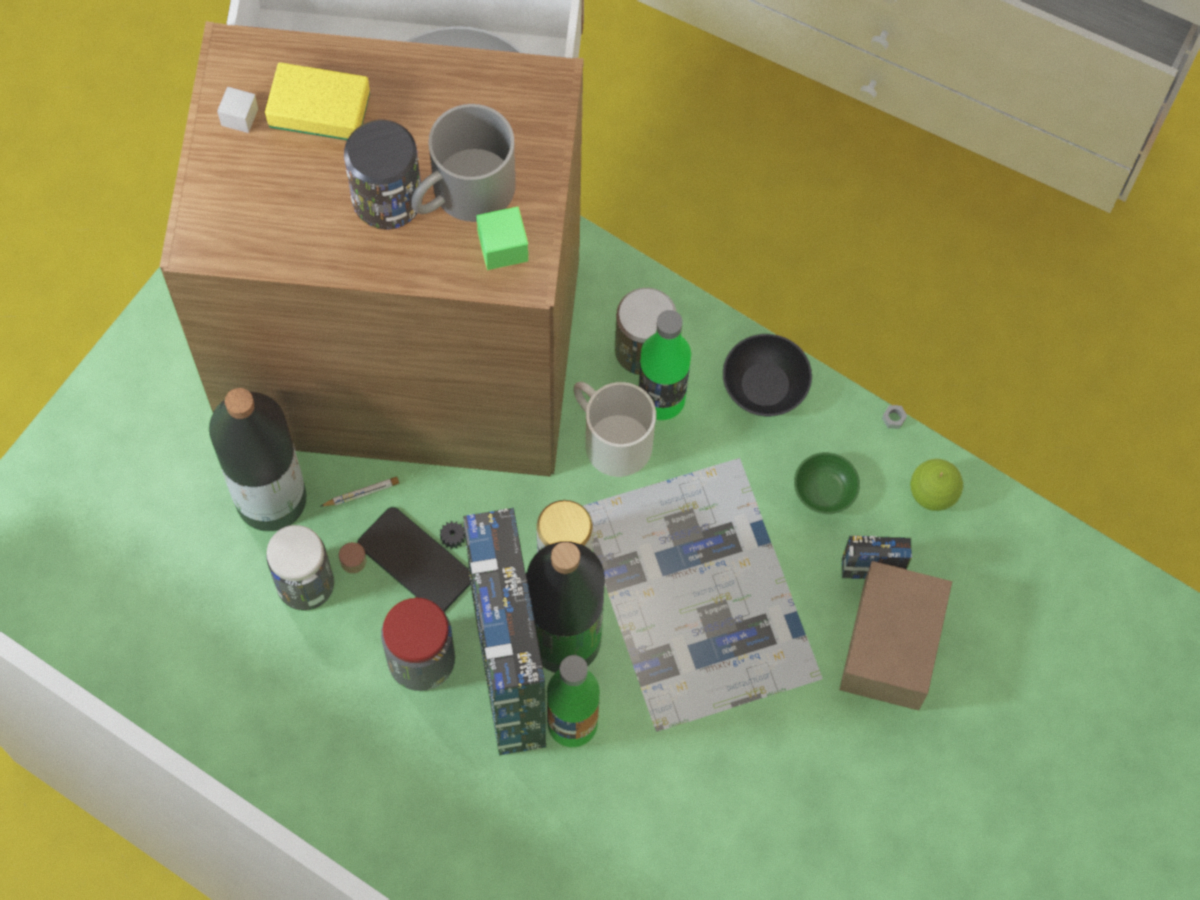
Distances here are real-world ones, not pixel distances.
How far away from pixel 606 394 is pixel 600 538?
17.6 centimetres

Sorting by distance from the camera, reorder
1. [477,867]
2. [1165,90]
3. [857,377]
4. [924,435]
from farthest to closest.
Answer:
[857,377]
[1165,90]
[924,435]
[477,867]

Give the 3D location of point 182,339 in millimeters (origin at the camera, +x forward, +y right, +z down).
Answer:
(2966, -524, -139)

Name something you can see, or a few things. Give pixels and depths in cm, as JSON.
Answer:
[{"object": "can", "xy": [637, 324], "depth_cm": 286.3}, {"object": "cube", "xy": [238, 109], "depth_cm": 249.1}]

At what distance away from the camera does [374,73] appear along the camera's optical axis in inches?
100.18

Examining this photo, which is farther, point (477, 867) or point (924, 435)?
point (924, 435)

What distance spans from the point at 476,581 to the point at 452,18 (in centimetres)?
66.6

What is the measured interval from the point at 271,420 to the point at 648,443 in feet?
1.552

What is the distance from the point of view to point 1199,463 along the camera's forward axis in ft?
12.408

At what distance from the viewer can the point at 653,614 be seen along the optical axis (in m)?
2.845

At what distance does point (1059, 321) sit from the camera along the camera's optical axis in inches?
152.31

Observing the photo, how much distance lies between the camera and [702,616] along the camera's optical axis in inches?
112.00

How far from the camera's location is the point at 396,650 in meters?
2.691

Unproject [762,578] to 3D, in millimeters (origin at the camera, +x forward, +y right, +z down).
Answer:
(2863, 197, 156)

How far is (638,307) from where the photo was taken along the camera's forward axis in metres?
2.871

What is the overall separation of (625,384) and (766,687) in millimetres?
400

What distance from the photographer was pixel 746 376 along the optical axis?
116.36 inches

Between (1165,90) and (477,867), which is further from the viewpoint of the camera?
(1165,90)
